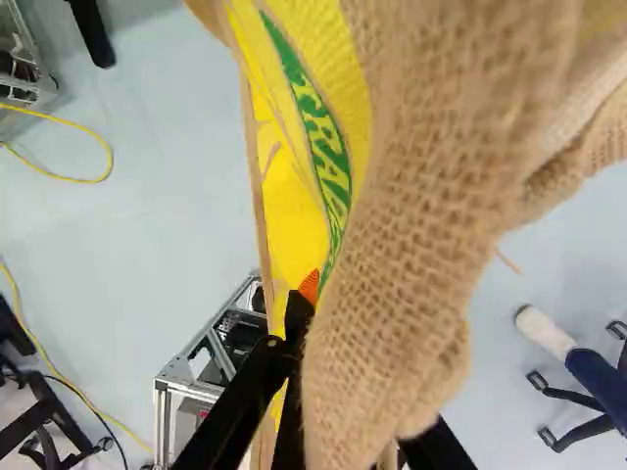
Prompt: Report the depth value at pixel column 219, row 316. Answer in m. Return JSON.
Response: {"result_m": 0.592}

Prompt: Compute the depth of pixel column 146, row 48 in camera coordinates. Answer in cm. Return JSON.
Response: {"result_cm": 75.5}

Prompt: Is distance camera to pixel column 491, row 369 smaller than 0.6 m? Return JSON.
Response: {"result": false}

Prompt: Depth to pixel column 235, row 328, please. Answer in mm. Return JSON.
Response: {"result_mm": 585}

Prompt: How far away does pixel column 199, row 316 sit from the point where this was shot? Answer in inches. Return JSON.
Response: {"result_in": 40.3}

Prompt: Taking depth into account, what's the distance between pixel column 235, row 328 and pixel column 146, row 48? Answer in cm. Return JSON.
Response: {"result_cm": 95.6}

